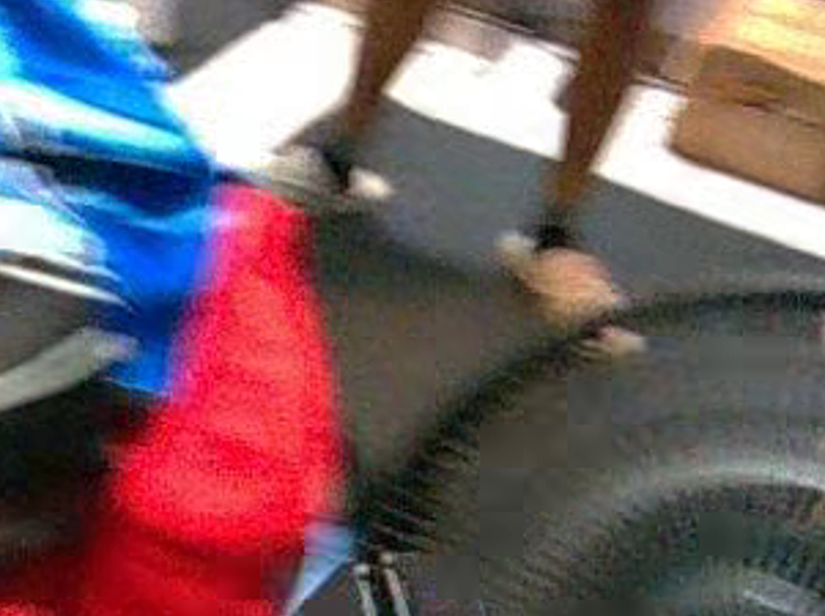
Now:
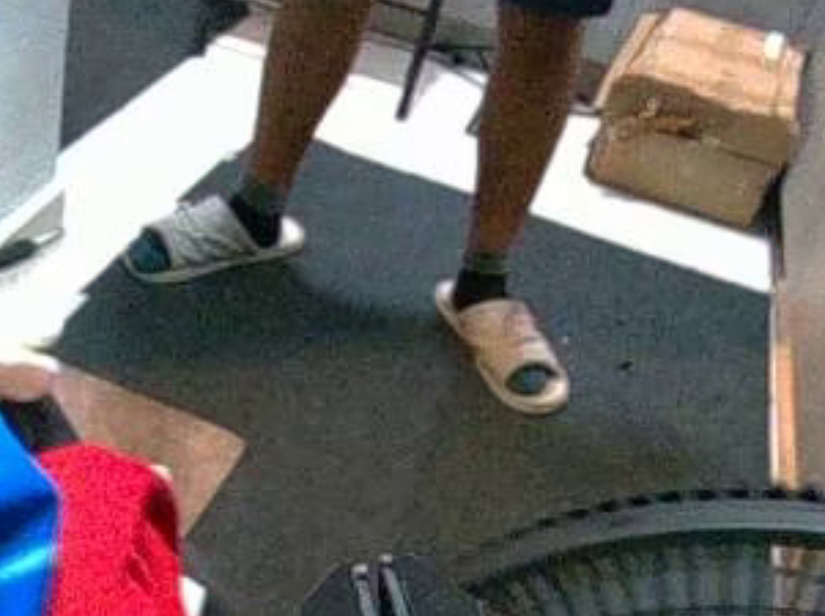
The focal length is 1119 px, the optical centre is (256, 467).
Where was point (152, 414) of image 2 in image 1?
hidden
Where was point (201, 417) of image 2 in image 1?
hidden
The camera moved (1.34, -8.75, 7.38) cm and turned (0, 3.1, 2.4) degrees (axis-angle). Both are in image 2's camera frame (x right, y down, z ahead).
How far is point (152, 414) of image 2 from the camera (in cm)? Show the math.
Same point in image 1: hidden, so can't triangulate
Depth by eye ~ 123.0 cm
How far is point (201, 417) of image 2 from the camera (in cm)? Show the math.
Same point in image 1: hidden, so can't triangulate
Depth by eye ~ 123.8 cm
